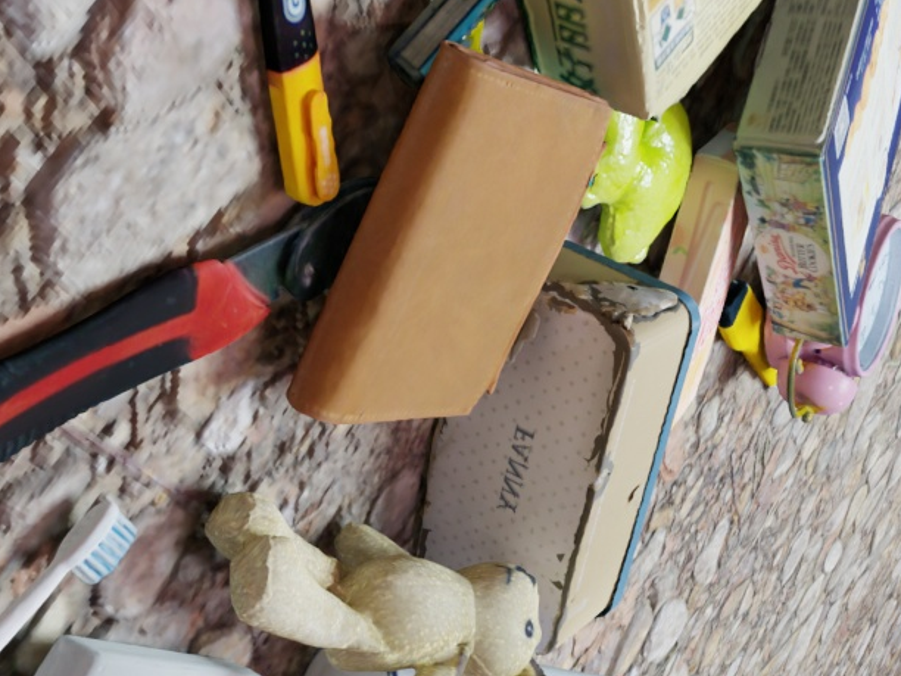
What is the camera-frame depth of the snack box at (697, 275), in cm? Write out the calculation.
Opposite edges: (727, 129), (675, 421)
Actual size parallel to the image plane ≈ 15.3 cm
Apparent size = √((727 − 675)² + (421 − 129)²) = 297 px
Focal length ≈ 1350 px
Depth = focal length × actual size / apparent size = 1350 × 15.3 / 297 = 69.5 cm
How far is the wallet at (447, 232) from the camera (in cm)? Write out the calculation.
Opposite edges: (529, 70), (372, 423)
Actual size parallel to the image plane ≈ 13.6 cm
Apparent size = √((529 − 372)² + (423 − 70)²) = 386 px
Depth = focal length × actual size / apparent size = 1350 × 13.6 / 386 = 47.6 cm
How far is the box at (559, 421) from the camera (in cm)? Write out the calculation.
Opposite edges: (663, 282), (545, 649)
Actual size parallel to the image plane ≈ 16.9 cm
Apparent size = √((663 − 545)² + (649 − 282)²) = 386 px
Depth = focal length × actual size / apparent size = 1350 × 16.9 / 386 = 59.1 cm
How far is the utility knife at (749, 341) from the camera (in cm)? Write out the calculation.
Opposite edges: (742, 281), (763, 384)
Actual size parallel to the image plane ≈ 6.7 cm
Apparent size = √((763 − 742)² + (384 − 281)²) = 105 px
Depth = focal length × actual size / apparent size = 1350 × 6.7 / 105 = 86.1 cm
